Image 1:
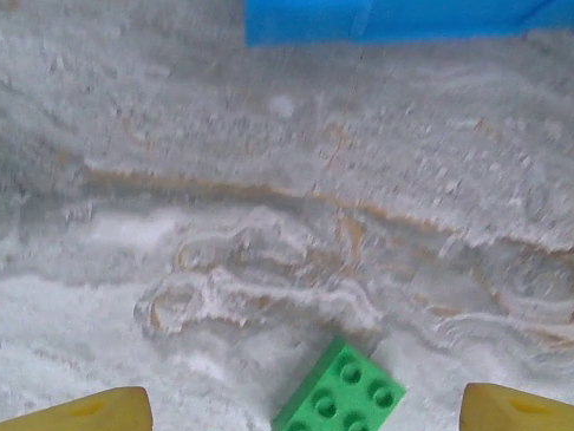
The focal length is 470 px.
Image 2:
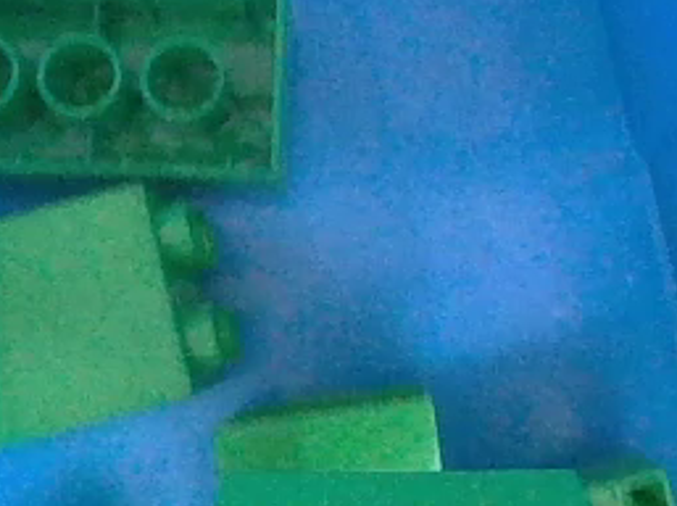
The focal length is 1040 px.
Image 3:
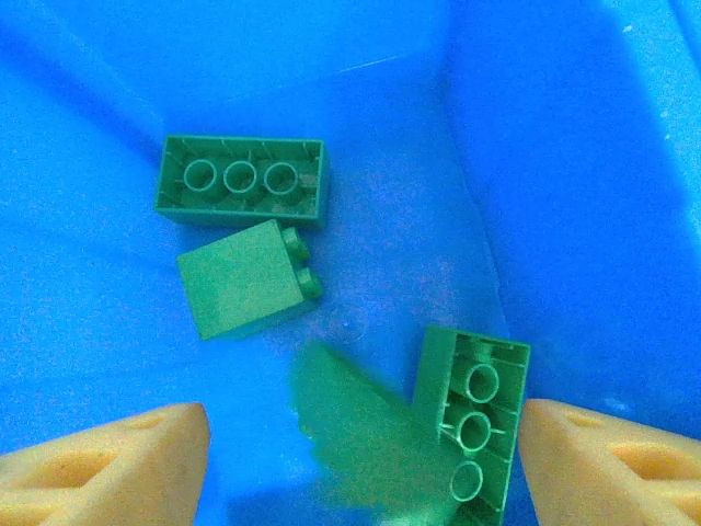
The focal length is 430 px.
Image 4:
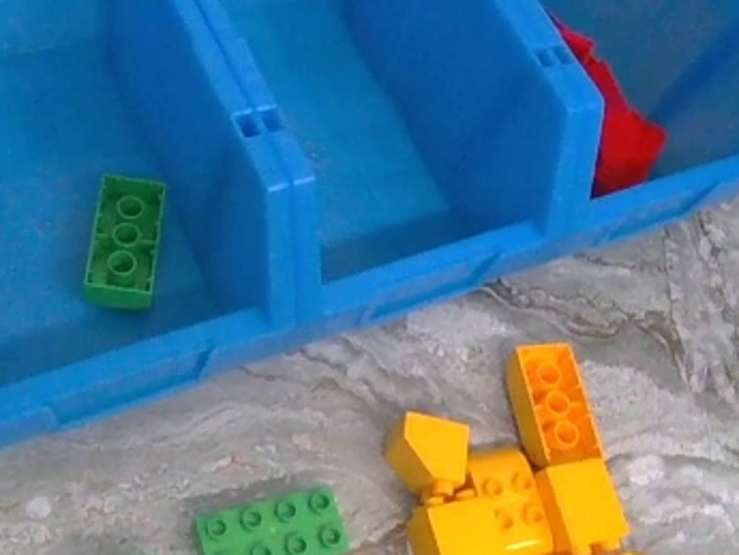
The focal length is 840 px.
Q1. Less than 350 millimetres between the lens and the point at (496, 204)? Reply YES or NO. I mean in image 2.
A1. YES

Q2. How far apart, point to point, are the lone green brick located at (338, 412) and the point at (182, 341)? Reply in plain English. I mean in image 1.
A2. 70 millimetres

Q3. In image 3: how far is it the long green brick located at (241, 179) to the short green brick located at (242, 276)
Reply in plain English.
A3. It's about 45 millimetres.

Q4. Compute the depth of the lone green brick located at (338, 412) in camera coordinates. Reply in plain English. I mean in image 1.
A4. The depth is 174 millimetres.

